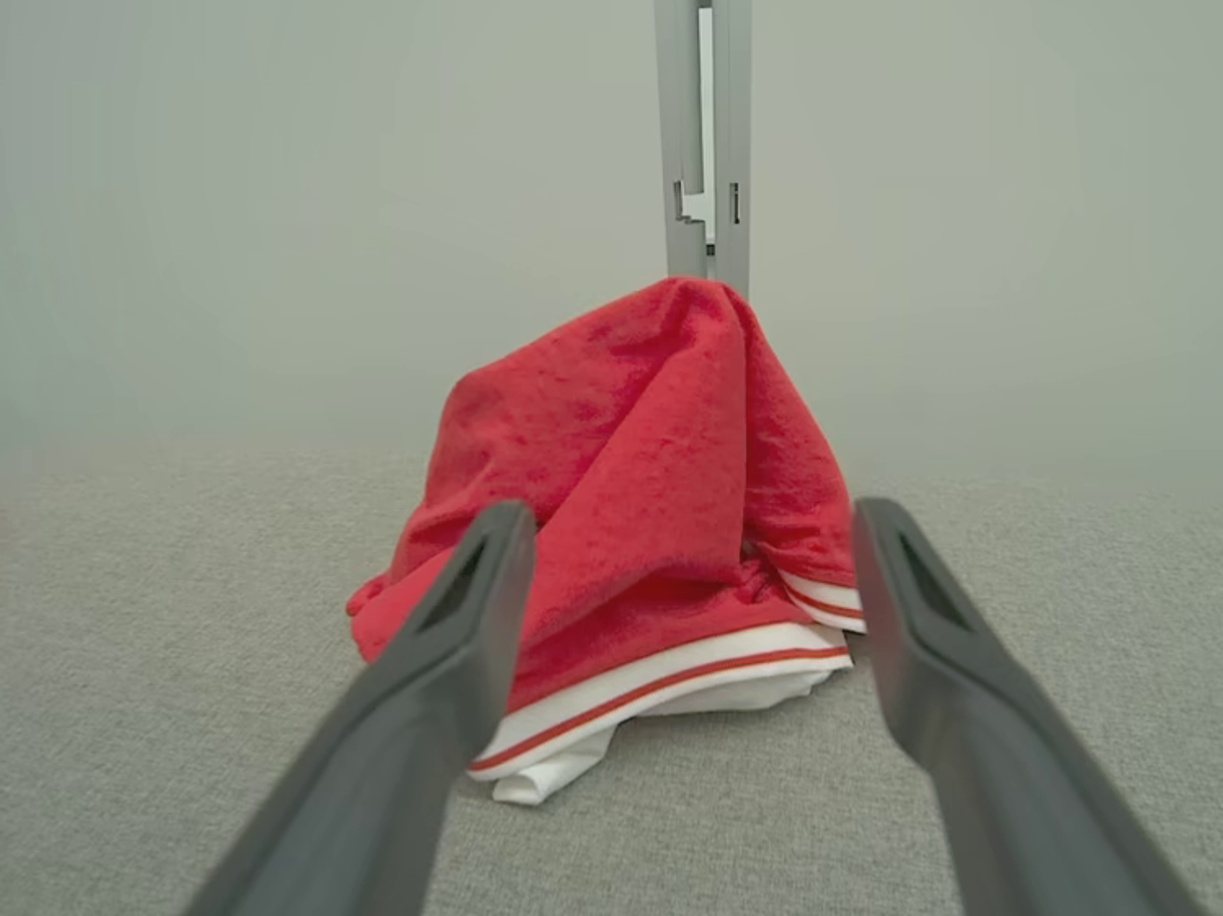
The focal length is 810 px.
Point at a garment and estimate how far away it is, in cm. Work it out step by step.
Position in the image: (637, 426)
Edge pixels: (505, 358), (671, 711)
Span in pixels = √((671 - 505)² + (711 - 358)²) = 390 px
Real span ≈ 13.3 cm
Depth = focal length · real span / span in pixels = 810 · 13.3 / 390 = 27.6 cm
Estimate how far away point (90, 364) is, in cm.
98.4
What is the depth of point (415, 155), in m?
0.784
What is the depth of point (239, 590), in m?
0.386
